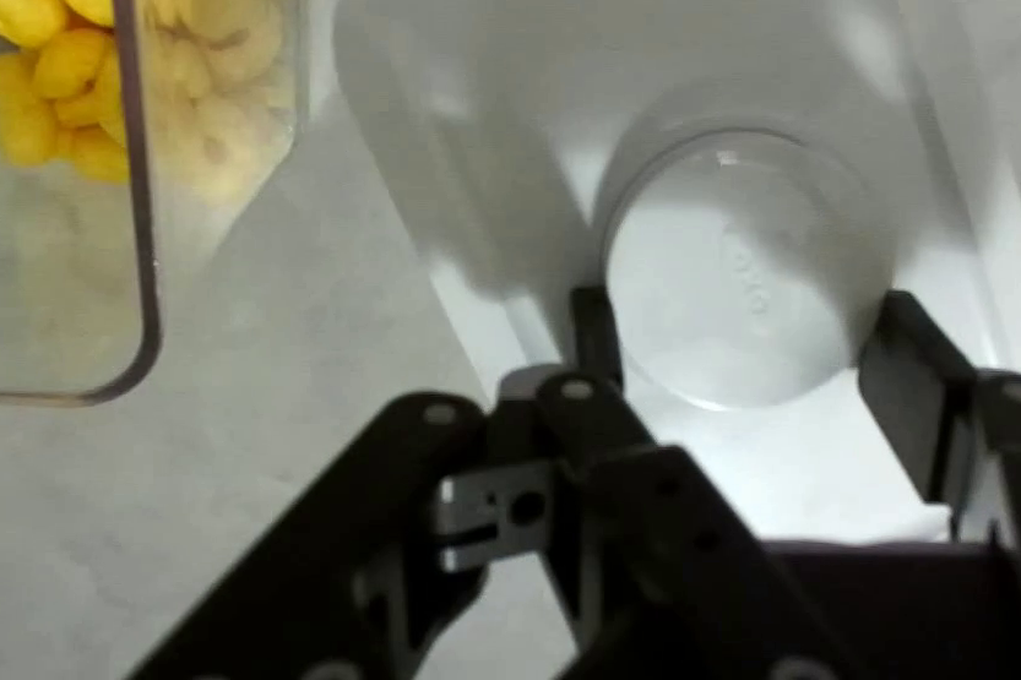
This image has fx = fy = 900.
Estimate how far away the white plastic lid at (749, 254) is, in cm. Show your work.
Actual span ≈ 5.0 cm
Opposite edges: (687, 399), (798, 142)
Span in pixels = √((798 − 687)² + (399 − 142)²) = 280 px
Distance = focal length × actual span / span in pixels = 900 × 5.0 / 280 = 16.1 cm
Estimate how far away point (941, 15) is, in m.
0.157
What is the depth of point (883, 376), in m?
0.158
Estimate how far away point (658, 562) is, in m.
0.085
